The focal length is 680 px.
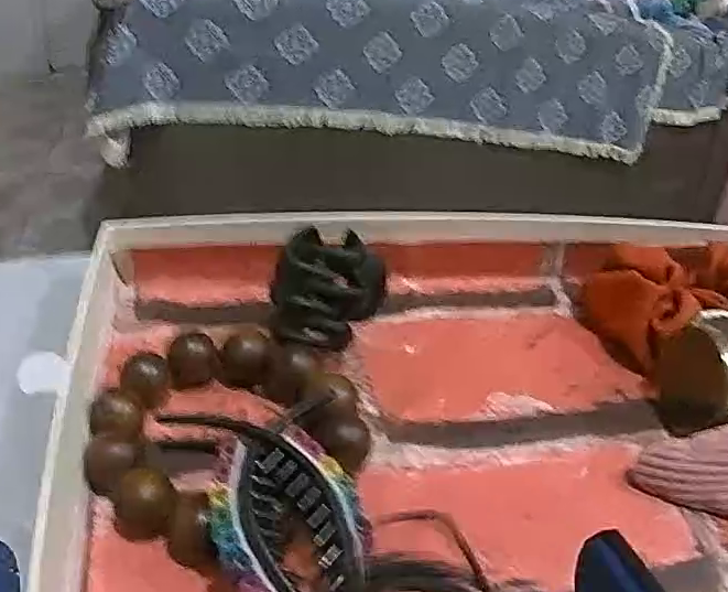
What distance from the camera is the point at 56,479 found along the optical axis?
164mm

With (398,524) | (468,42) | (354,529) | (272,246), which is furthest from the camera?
(468,42)

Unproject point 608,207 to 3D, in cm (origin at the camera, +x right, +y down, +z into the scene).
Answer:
(66.2, -24.4, 175.3)

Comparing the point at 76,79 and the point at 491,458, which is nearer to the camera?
the point at 491,458

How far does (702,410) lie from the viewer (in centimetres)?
23.4

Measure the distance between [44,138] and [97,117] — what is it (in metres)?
1.337

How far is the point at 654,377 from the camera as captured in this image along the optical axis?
268 millimetres

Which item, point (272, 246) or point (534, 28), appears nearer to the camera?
point (272, 246)

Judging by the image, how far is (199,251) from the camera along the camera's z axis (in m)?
0.284

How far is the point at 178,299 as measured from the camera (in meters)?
0.284

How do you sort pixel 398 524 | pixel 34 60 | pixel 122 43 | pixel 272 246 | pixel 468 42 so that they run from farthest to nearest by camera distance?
pixel 34 60 > pixel 468 42 > pixel 122 43 > pixel 272 246 > pixel 398 524

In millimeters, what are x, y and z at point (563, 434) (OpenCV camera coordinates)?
(75, 50, 242)

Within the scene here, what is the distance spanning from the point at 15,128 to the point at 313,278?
263.9 cm

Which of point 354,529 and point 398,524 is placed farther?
point 398,524

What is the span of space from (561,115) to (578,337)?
1.367 meters

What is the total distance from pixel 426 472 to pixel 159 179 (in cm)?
129.2

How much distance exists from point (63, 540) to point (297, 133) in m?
1.312

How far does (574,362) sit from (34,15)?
10.761 feet

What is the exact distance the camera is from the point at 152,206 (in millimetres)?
1432

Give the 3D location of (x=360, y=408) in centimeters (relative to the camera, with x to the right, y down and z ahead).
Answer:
(-0.1, 4.0, 24.2)

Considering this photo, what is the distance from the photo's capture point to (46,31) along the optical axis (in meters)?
2.834

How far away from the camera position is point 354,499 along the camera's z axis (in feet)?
0.539

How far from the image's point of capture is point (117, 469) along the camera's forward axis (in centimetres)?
19.0
